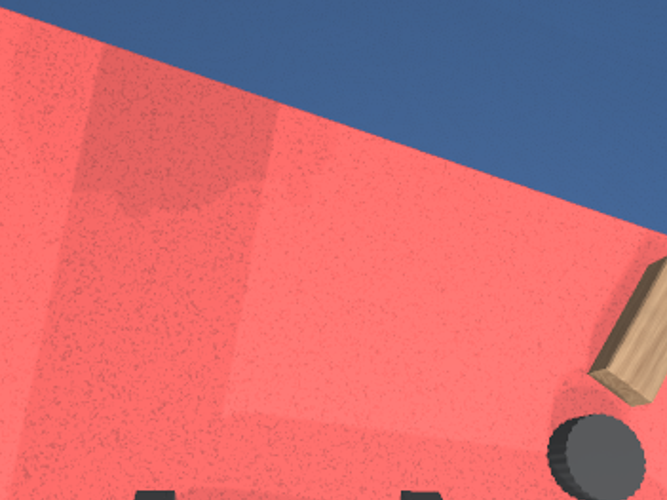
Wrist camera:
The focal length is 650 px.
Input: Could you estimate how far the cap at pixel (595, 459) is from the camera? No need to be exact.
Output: 30 cm
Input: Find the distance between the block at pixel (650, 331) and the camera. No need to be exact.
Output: 33 cm
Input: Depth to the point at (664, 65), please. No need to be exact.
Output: 157 cm
